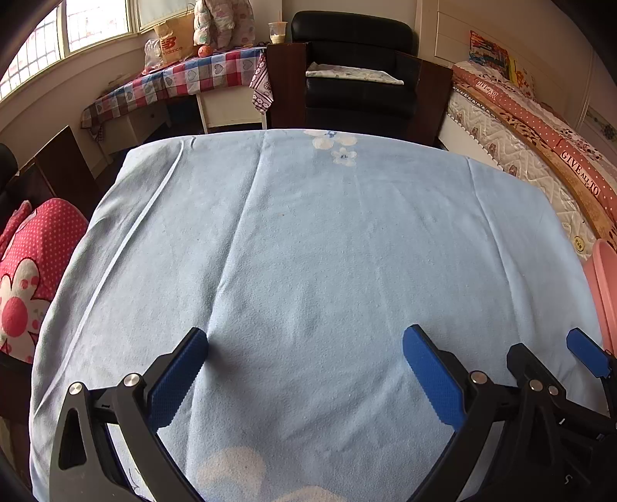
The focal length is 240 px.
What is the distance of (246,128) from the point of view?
1.243m

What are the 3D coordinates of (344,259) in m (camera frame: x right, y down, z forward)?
(0.023, -0.002, 0.144)

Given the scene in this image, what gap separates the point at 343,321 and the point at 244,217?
9.7cm

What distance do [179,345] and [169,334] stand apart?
1.46 inches

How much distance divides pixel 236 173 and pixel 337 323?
148 millimetres

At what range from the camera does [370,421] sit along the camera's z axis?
3.64 inches

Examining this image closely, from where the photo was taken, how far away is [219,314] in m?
0.123

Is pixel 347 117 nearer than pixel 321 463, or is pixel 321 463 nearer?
pixel 321 463

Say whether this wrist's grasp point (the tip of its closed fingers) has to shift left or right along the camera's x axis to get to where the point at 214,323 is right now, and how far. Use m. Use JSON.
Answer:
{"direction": "left", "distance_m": 0.051}

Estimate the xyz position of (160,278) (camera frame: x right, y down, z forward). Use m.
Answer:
(-0.096, 0.011, 0.134)

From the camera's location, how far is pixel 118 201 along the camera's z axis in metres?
0.168

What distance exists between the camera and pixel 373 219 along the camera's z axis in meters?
0.162

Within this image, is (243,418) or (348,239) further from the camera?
(348,239)

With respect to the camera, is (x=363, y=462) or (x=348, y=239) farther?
(x=348, y=239)

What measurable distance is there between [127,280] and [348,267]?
5.94 inches

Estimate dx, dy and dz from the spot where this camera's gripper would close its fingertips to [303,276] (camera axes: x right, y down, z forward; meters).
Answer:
(-0.002, -0.027, 0.007)

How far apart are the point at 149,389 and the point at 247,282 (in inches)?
3.34

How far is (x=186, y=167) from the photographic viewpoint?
0.631 ft

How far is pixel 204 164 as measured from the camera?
0.194 meters

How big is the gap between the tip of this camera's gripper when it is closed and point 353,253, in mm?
52

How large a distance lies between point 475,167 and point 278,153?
0.686 feet

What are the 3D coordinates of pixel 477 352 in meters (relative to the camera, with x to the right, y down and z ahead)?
(0.101, 0.053, 0.107)

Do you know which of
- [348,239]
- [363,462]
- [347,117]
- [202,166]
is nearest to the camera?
[363,462]

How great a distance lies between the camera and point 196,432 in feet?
0.283

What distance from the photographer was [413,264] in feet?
0.464

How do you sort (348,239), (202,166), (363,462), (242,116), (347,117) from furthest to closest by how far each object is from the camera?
1. (242,116)
2. (347,117)
3. (202,166)
4. (348,239)
5. (363,462)

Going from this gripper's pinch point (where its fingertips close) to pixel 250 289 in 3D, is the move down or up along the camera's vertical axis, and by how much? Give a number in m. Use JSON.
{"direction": "up", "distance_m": 0.020}
